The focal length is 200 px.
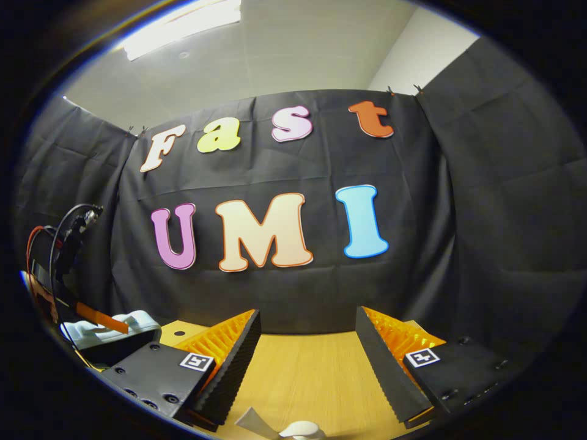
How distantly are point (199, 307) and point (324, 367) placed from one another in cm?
59.8

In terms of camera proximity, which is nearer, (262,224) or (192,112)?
(262,224)

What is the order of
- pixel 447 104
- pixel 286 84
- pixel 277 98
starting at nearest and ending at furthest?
1. pixel 447 104
2. pixel 277 98
3. pixel 286 84

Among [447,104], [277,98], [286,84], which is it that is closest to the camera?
[447,104]

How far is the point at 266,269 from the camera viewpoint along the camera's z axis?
2.439 feet

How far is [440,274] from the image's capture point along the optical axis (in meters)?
0.686

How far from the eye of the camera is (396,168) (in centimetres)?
78.0

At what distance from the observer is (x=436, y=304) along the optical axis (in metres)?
0.660

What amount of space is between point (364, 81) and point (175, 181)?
2626 millimetres

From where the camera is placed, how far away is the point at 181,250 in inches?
30.18

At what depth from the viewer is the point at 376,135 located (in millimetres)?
823

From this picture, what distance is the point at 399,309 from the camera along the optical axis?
671 millimetres

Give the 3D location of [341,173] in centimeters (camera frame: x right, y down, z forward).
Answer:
(20.5, -22.8, 80.6)

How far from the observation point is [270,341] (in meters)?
0.625

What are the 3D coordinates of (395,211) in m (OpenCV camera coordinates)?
(0.430, -0.045, 0.743)

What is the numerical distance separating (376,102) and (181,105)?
8.436 feet

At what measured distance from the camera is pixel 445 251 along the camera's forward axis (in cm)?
70.8

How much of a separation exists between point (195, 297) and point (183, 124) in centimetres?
112.4

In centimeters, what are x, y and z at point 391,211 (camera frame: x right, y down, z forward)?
(40.8, -4.4, 74.8)

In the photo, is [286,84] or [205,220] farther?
[286,84]

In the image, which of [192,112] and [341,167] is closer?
[341,167]

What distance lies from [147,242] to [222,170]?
1.877 feet

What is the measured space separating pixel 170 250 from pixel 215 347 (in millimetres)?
850
